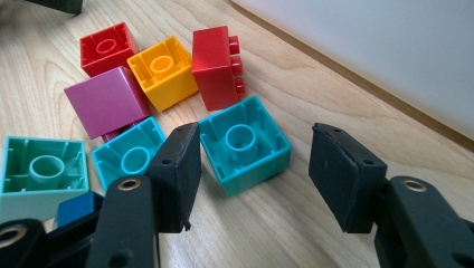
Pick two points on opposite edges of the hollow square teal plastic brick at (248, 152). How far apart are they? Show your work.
Real size ≈ 3.6 cm
Edge pixels: (227, 109), (262, 180)
Size in pixels = √((262 - 227)² + (180 - 109)²) = 79 px
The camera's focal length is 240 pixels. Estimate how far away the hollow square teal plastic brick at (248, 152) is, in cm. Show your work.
Depth = focal length · real size / size in pixels = 240 · 3.6 / 79 = 10.9 cm
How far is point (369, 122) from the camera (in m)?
0.12
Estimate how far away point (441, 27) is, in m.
0.08
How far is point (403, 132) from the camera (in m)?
0.12
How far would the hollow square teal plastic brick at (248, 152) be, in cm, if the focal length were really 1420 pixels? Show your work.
Depth = focal length · real size / size in pixels = 1420 · 3.6 / 79 = 64.7 cm
